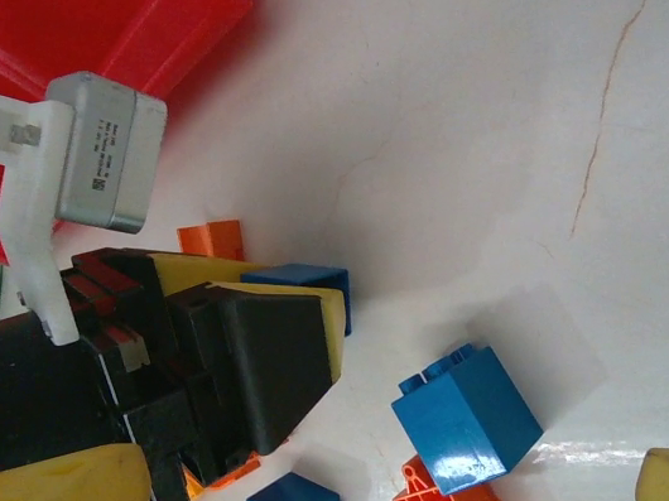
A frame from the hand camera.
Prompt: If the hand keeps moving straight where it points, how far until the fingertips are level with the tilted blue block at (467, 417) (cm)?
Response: about 6.0 centimetres

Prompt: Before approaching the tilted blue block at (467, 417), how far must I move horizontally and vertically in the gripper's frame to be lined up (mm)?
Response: right 25 millimetres, down 38 millimetres

